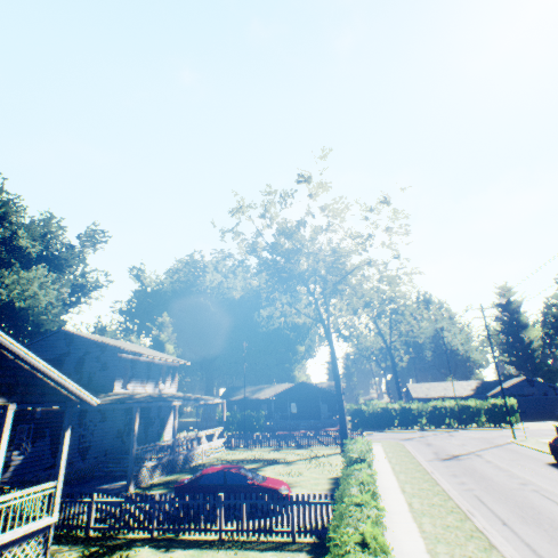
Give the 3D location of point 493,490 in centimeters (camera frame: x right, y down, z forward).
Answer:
(984, 961, 1766)

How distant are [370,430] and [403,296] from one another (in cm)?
2156

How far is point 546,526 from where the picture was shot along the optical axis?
12873 millimetres

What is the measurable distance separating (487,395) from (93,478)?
5343 cm

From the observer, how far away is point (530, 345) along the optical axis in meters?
71.5

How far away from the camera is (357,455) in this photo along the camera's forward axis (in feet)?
60.4

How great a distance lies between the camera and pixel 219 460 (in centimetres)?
2938

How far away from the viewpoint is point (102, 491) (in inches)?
822

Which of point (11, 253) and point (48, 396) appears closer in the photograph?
point (48, 396)

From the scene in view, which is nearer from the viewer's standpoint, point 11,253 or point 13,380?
point 13,380

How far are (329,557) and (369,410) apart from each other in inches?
1795

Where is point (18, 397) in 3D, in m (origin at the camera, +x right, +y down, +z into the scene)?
(-7.84, 3.52, 11.27)

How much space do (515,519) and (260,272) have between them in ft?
76.0

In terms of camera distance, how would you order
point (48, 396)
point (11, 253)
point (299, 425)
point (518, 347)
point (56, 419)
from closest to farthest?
1. point (48, 396)
2. point (56, 419)
3. point (11, 253)
4. point (299, 425)
5. point (518, 347)

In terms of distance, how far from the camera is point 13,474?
19.2 m

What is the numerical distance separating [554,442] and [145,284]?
235 feet

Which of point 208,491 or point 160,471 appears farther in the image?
point 160,471

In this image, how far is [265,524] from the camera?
13.0 metres

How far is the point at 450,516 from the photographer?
14.0 m

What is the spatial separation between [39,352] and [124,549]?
22.6 meters

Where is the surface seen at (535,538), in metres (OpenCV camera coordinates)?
(7.92, 7.93, 11.99)

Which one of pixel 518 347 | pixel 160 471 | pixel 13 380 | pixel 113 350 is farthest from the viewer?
pixel 518 347

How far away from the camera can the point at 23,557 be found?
1130 cm
